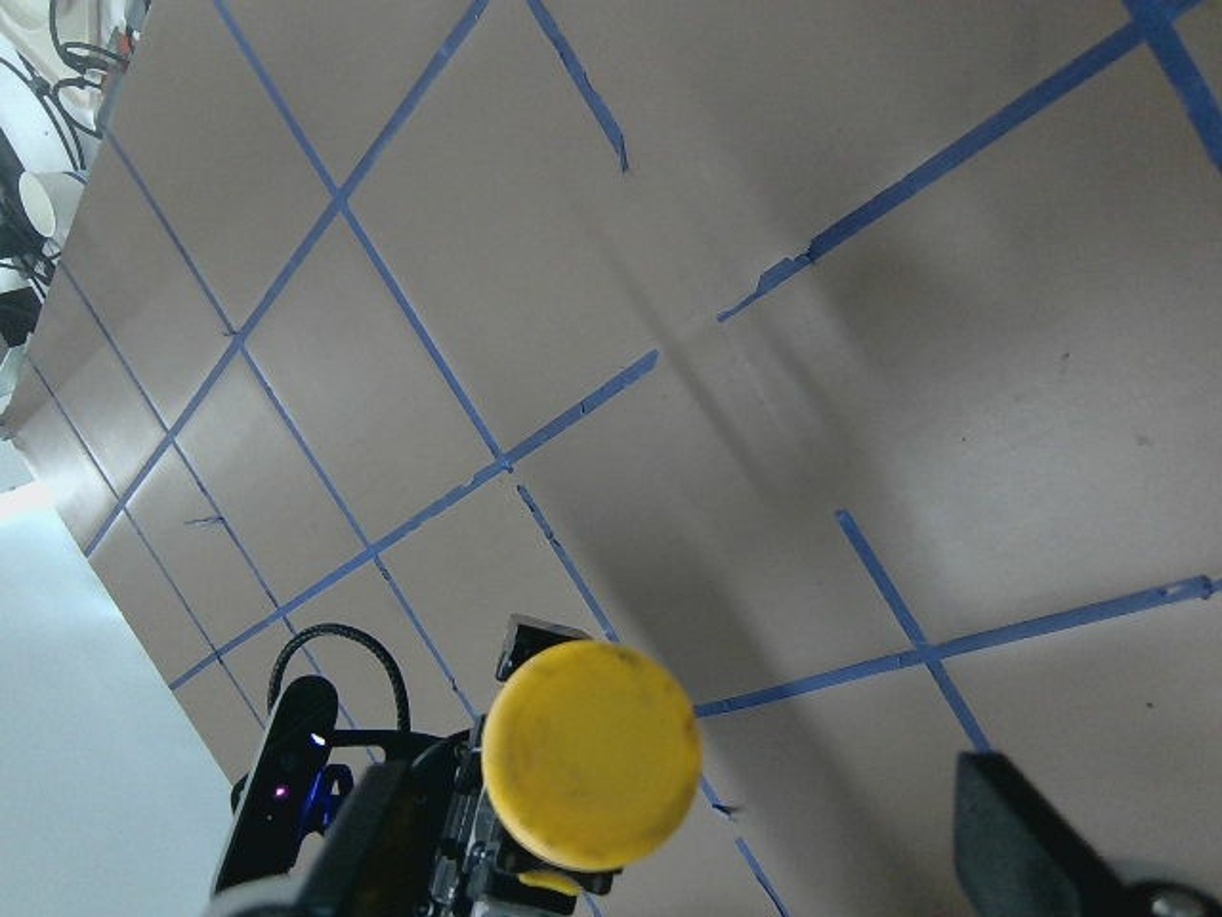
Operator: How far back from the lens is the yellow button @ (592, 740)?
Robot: Roughly 24.3 centimeters.
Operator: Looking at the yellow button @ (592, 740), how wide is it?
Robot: Roughly 5.9 centimeters.
